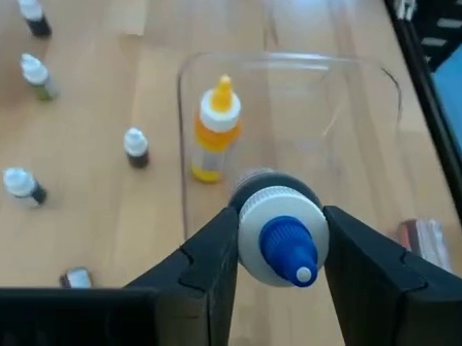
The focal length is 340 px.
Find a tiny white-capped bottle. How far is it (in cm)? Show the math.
Location: (24, 187)
Edges: (15, 197), (32, 177)
Apparent size = √((32 - 15)² + (197 - 177)²) = 26 px
Real size ≈ 2.0 cm
Depth = focal length · real size / apparent size = 340 · 2.0 / 26 = 26.2 cm
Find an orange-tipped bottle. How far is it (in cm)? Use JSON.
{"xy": [217, 120], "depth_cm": 22.4}
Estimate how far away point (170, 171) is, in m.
0.31
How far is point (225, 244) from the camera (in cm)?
7.8
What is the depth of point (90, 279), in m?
0.24
